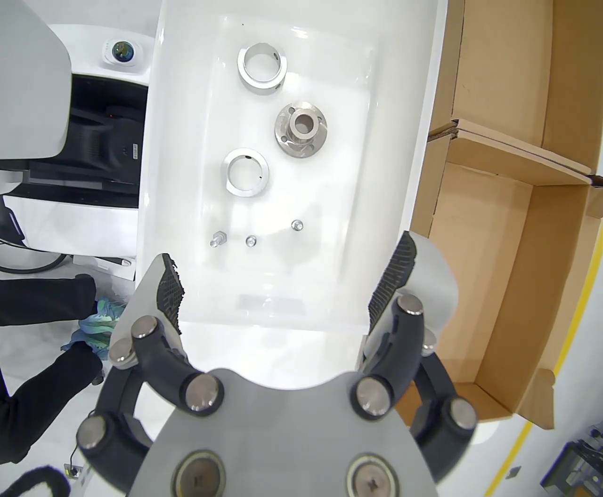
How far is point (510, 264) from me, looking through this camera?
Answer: approx. 29.6 cm
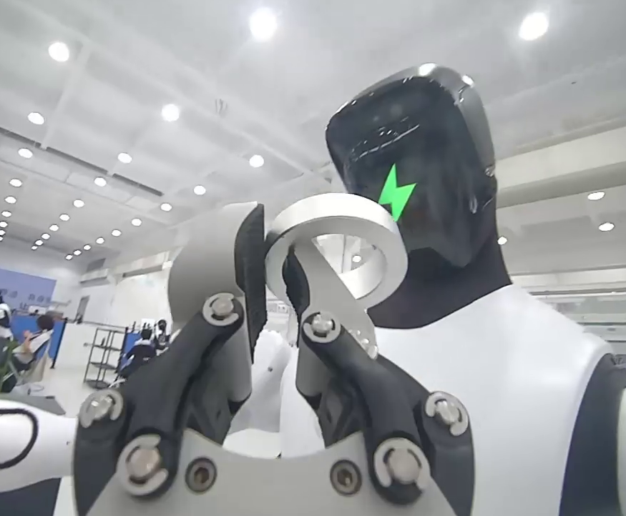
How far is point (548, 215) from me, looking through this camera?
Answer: approx. 600.2 cm
